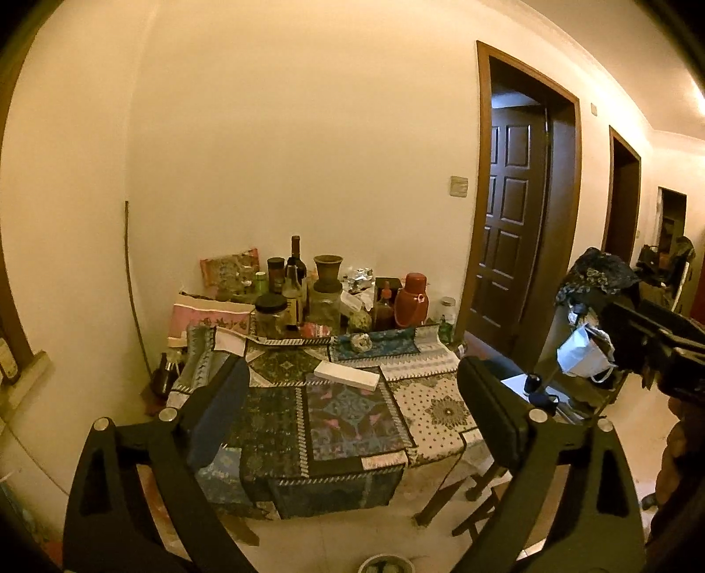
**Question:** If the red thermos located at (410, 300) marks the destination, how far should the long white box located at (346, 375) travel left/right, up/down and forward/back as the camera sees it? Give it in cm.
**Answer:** 18.4cm right; 17.0cm up; 15.6cm forward

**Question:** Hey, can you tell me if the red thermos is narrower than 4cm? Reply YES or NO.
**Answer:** NO

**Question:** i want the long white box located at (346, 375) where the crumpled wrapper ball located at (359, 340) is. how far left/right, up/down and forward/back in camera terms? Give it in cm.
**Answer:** 3.4cm right; 6.2cm up; 11.2cm forward

